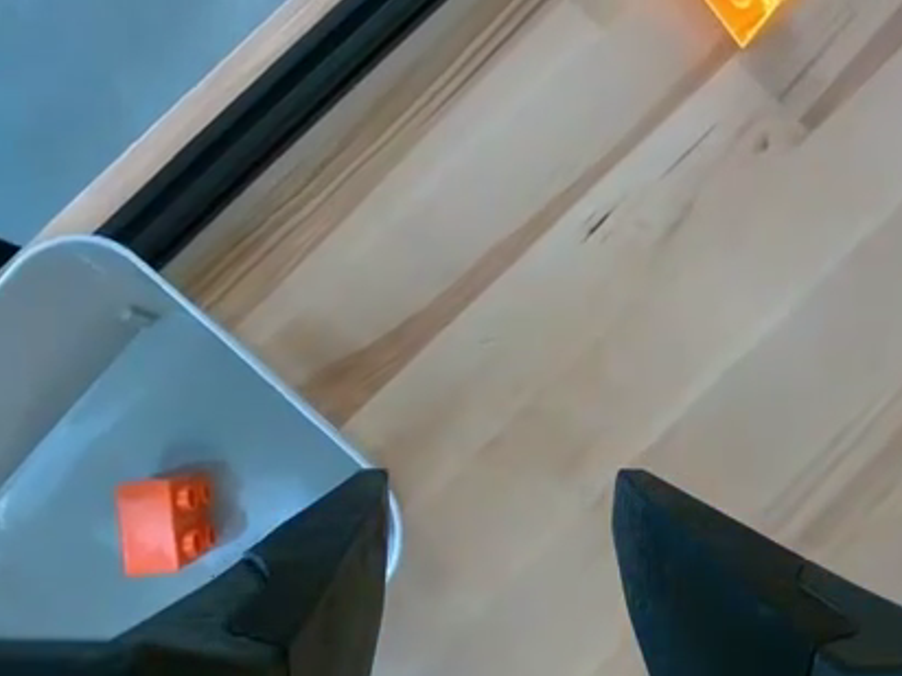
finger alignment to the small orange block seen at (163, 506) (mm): left by 109 / down by 68
